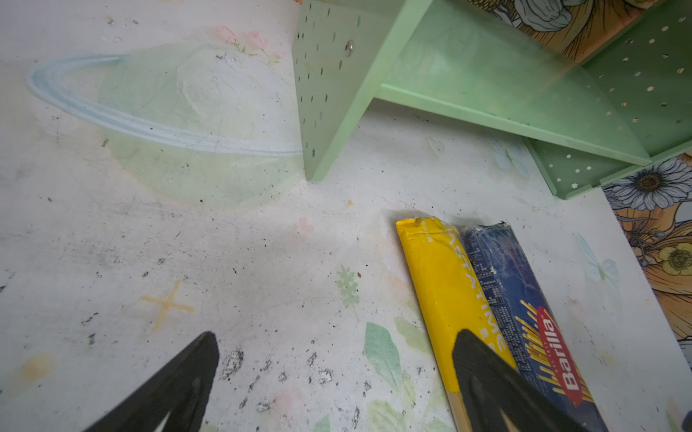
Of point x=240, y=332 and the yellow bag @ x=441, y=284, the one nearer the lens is point x=240, y=332.
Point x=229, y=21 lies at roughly 30.6 cm from the camera.
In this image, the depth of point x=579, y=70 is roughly 41.2 cm.
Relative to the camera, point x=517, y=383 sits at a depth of 6.8 cm.
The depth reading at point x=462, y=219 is 33.0 cm.
